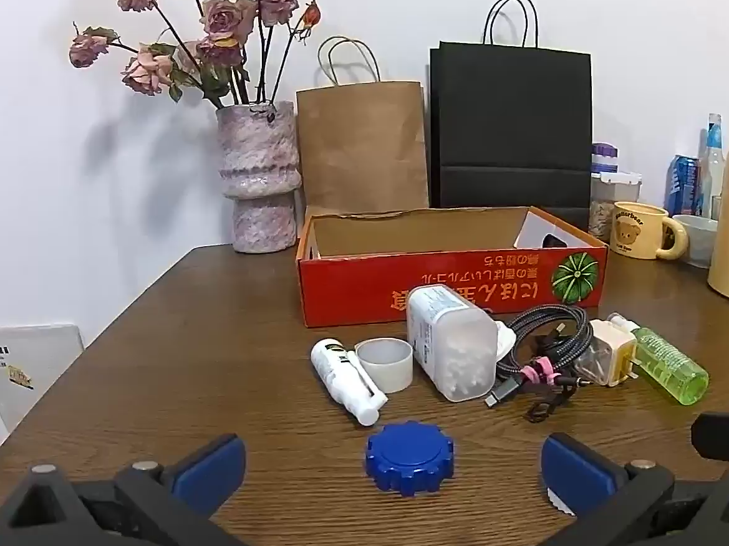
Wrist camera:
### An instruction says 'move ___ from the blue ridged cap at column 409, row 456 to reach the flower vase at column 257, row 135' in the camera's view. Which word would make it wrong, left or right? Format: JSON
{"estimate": "right"}

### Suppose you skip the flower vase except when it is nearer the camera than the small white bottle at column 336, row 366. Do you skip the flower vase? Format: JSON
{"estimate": "yes"}

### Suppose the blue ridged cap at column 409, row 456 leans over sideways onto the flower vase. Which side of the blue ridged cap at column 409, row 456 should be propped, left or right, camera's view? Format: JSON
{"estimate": "left"}

